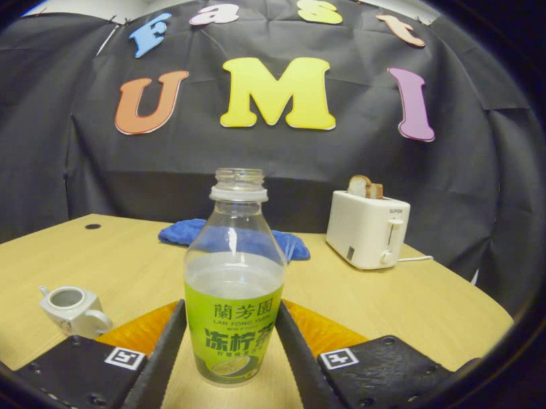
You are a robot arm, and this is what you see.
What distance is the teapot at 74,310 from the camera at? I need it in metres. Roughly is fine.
0.11 m
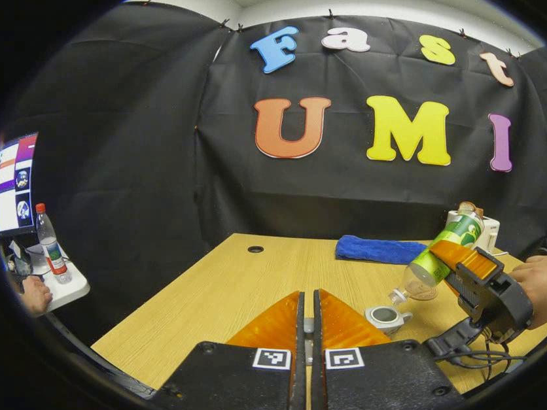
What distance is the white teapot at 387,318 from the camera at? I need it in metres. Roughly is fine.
0.24 m
